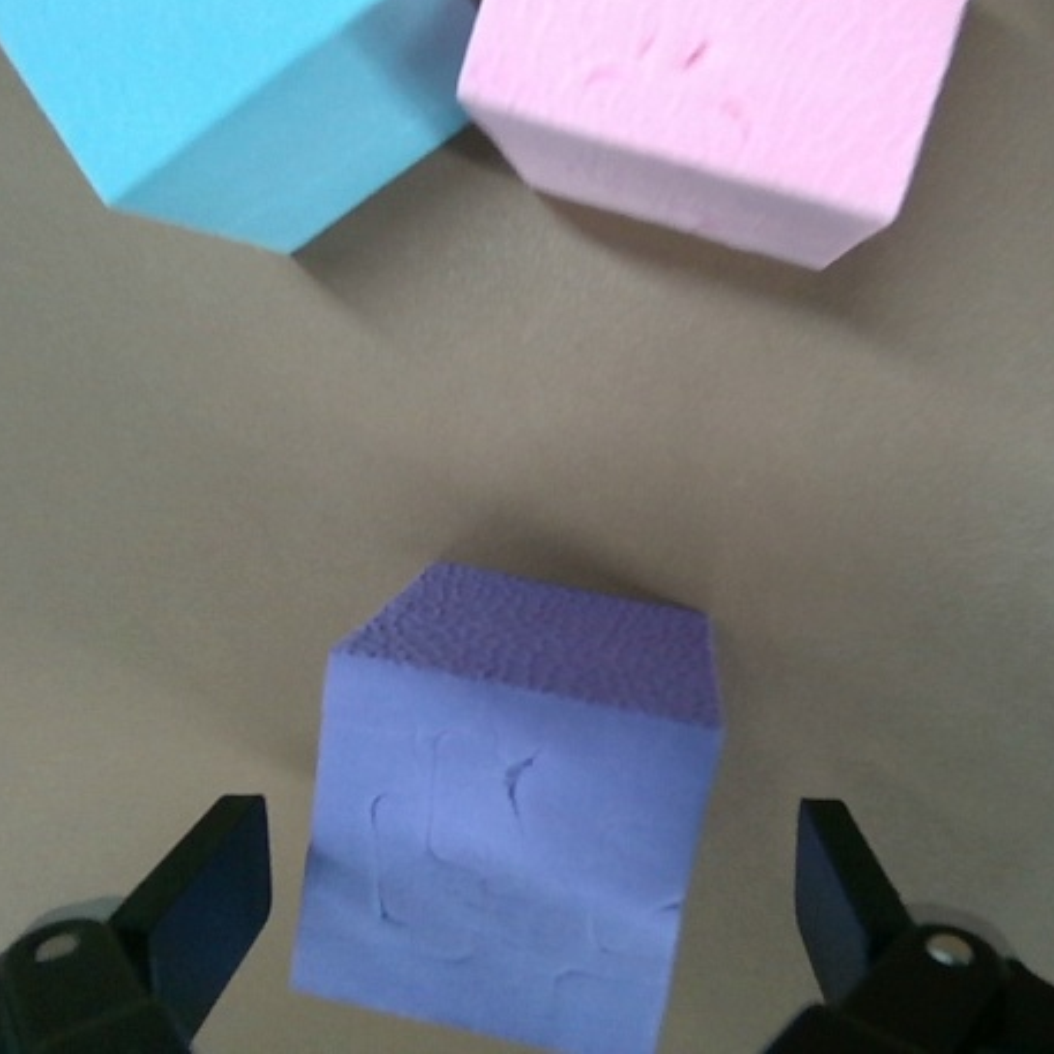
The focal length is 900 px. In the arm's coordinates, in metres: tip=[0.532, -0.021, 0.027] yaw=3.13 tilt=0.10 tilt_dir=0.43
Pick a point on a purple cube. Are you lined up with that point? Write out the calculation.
Purple cube: at (513, 838)
Going straight down, the gripper lands at: (532, 848)
Offset right in the picture: about 0.003 m
Offset up in the picture: about 0.017 m
Picture right, in the arm's axes = (cos(yaw), sin(yaw)) = (cos(3.13), sin(3.13)) = (-1.000, 0.012)
Picture up, in the arm's axes = (-sin(yaw), cos(yaw)) = (-0.012, -1.000)
Move = offset right * picture right + offset up * picture up = 0.003 * (-1.000, 0.012) + 0.017 * (-0.012, -1.000) = (-0.003, -0.017) m
Goal = tip + move = (0.532, -0.021) + (-0.003, -0.017) = (0.529, -0.038) m
Length of the move = sqrt((-0.003)^2 + (-0.017)^2) = 0.017 m
Lined up (within 0.02 m)? 0.017 < 0.02, so yes
